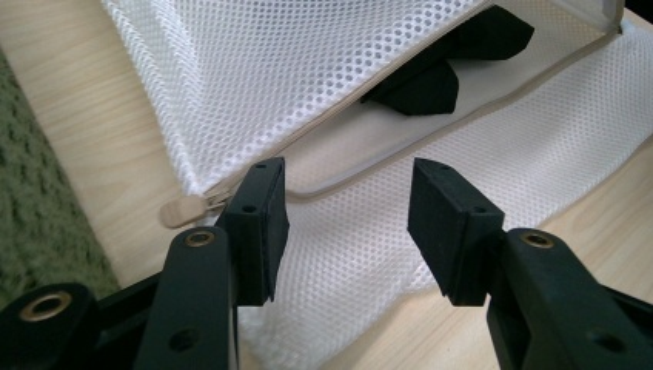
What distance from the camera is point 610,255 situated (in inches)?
7.98

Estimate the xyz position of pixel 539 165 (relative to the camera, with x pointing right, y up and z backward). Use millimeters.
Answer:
(143, 13, -223)

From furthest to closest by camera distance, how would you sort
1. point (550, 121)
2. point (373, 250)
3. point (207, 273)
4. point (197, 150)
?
point (550, 121) → point (373, 250) → point (197, 150) → point (207, 273)

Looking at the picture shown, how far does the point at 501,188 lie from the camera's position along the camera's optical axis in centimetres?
20.9

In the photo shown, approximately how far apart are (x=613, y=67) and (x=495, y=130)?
0.125 m

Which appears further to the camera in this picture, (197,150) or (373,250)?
(373,250)

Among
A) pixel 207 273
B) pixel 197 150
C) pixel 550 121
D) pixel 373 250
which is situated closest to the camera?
pixel 207 273

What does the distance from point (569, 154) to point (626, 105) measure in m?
0.072

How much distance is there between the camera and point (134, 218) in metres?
0.176

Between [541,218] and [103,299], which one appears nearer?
[103,299]

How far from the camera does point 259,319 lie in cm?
16.0

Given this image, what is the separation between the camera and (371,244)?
187mm

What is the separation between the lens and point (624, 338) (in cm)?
4.8

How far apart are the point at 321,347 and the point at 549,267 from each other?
123 millimetres

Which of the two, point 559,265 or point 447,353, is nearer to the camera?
point 559,265

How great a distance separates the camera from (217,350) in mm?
48

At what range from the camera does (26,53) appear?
0.216 metres

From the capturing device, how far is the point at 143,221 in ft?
0.578

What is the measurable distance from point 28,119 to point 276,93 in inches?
5.51

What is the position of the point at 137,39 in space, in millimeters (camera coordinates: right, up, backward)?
(-108, 84, -190)

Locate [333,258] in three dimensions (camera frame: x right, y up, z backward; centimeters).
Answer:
(0.4, -3.9, -18.1)

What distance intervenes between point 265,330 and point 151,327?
0.117 metres

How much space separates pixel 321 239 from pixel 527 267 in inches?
5.11
